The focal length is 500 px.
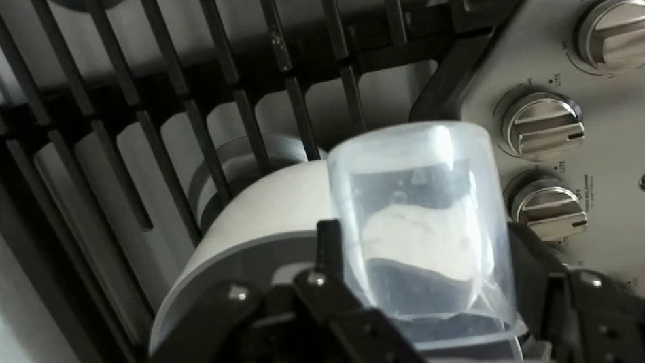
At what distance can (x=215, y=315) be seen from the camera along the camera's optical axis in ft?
0.350

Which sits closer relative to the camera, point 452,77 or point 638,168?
point 452,77

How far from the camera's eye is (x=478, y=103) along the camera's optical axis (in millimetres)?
334

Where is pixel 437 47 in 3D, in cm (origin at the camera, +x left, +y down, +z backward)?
(-6.9, -8.0, -30.0)

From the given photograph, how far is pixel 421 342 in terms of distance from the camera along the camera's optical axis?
0.476 feet

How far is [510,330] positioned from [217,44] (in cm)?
23.6

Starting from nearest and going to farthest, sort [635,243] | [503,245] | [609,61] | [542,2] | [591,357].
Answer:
[591,357] → [503,245] → [609,61] → [542,2] → [635,243]

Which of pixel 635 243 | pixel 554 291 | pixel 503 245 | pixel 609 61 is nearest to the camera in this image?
pixel 554 291

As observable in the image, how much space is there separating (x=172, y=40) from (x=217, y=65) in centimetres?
3.1

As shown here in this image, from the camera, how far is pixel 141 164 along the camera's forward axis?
0.361 metres

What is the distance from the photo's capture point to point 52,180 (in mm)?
378

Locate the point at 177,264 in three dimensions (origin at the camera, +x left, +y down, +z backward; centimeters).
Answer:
(11.6, 6.7, -40.0)

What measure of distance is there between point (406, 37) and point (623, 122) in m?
0.160

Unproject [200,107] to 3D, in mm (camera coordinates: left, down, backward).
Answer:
(80, -49, -332)

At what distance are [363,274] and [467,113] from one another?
218 mm

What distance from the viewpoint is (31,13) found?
1.053ft

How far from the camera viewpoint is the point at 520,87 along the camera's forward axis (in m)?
0.326

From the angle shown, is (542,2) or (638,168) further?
(638,168)

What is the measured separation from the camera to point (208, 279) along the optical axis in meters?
0.256

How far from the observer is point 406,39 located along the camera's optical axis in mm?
290

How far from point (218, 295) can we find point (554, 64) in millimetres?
285

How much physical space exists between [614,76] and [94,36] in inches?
13.34
